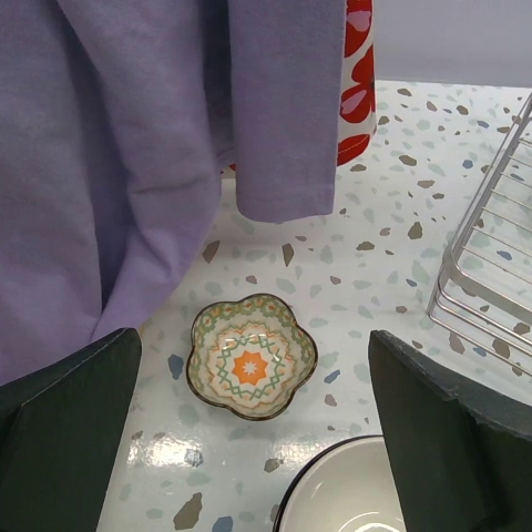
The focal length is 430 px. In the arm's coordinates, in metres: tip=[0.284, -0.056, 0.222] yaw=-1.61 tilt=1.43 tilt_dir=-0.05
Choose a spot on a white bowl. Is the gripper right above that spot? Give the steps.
White bowl: at (343, 492)
Going straight down, the gripper lands at: (253, 457)
Error right in the picture ~ 0.052 m
Error up in the picture ~ -0.032 m
Picture right, in the arm's axes = (cos(yaw), sin(yaw)) = (cos(-1.61), sin(-1.61)) = (-0.039, -0.999)
Picture up, in the arm's axes = (-sin(yaw), cos(yaw)) = (0.999, -0.039)
Move = error right * picture right + error up * picture up = 0.052 * (-0.039, -0.999) + (-0.032) * (0.999, -0.039) = (-0.034, -0.051) m
Goal = tip + move = (0.284, -0.056) + (-0.034, -0.051) = (0.250, -0.107) m
Distance to move = sqrt((-0.034)**2 + (-0.051)**2) = 0.061 m
Lined up (within 0.02 m)? 0.061 >= 0.02, so no
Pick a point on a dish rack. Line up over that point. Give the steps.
Dish rack: at (525, 293)
Going straight down, the gripper lands at: (253, 457)
Error right in the picture ~ 0.258 m
Error up in the picture ~ 0.146 m
Picture right, in the arm's axes = (cos(yaw), sin(yaw)) = (cos(-1.61), sin(-1.61)) = (-0.039, -0.999)
Picture up, in the arm's axes = (-sin(yaw), cos(yaw)) = (0.999, -0.039)
Move = error right * picture right + error up * picture up = 0.258 * (-0.039, -0.999) + 0.146 * (0.999, -0.039) = (0.136, -0.263) m
Goal = tip + move = (0.284, -0.056) + (0.136, -0.263) = (0.420, -0.319) m
Distance to move = sqrt(0.136**2 + (-0.263)**2) = 0.296 m
Already lined up (within 0.02 m)? 0.296 >= 0.02, so no
